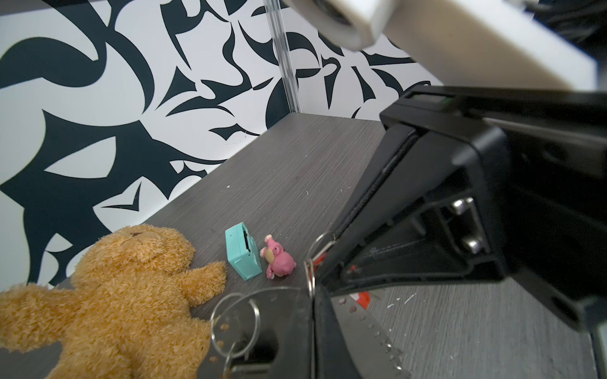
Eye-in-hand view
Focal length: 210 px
Query: Do we move right or left to line up with the pink toy at pixel (279, 261)?
Result: For alignment with the pink toy at pixel (279, 261), the direction of travel is left.
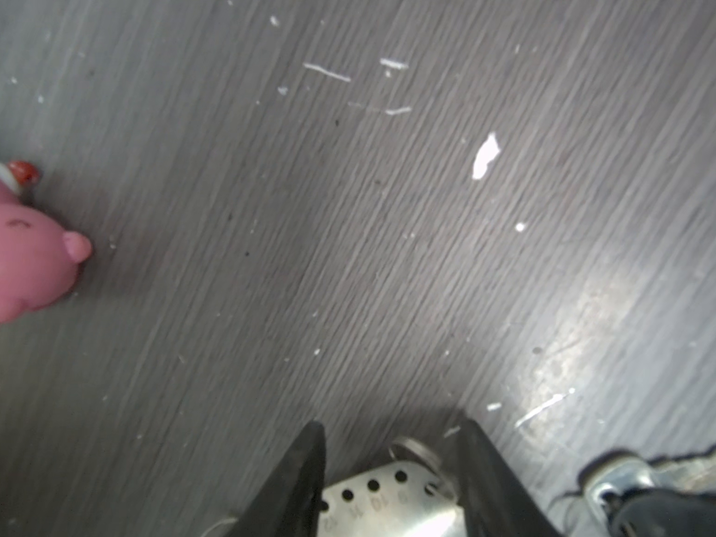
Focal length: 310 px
Query: Do we move right or left to line up with the black fob at pixel (701, 522)?
Result: For alignment with the black fob at pixel (701, 522), the direction of travel is right.
